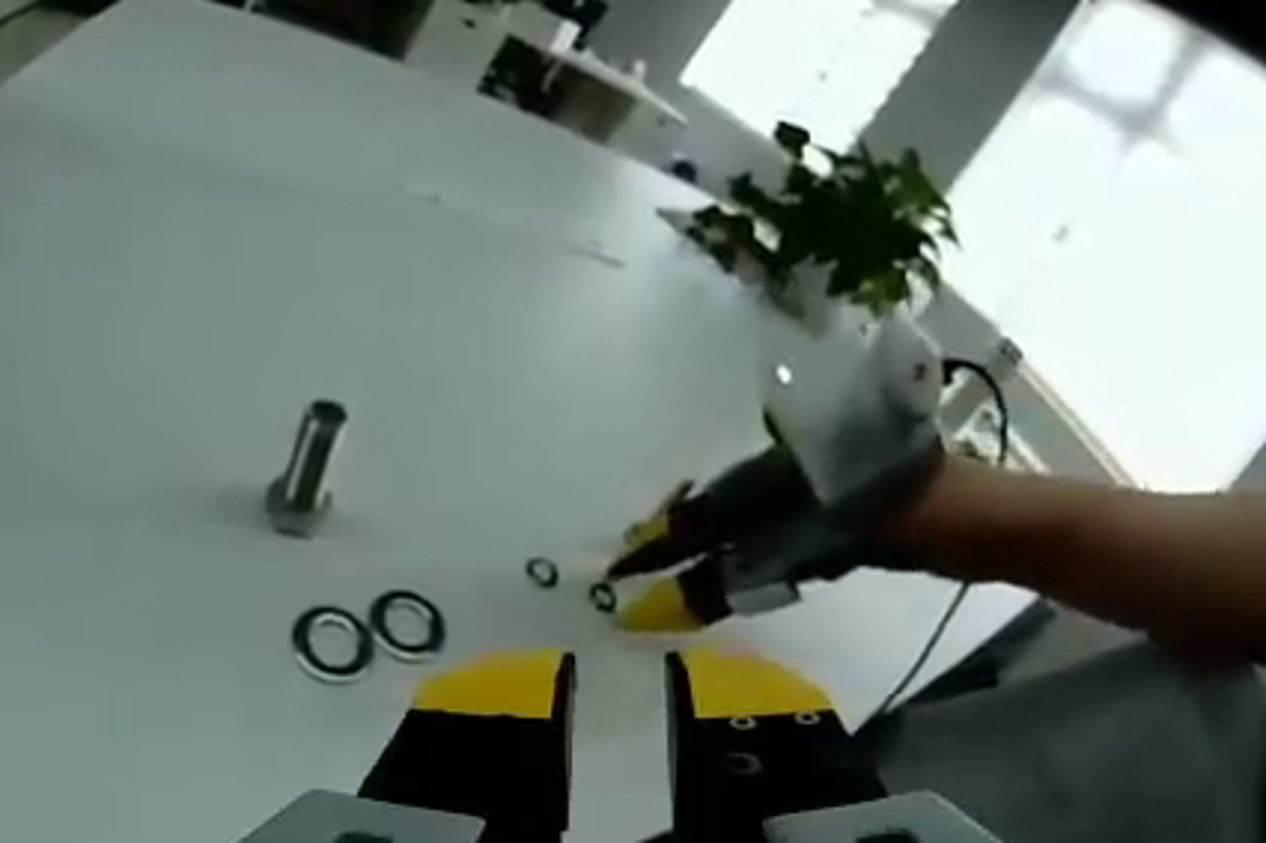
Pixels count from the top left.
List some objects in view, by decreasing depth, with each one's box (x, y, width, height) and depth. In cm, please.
green potted plant: [685, 122, 271, 197], 103.8 cm
silver metal bolt: [265, 399, 84, 137], 25.9 cm

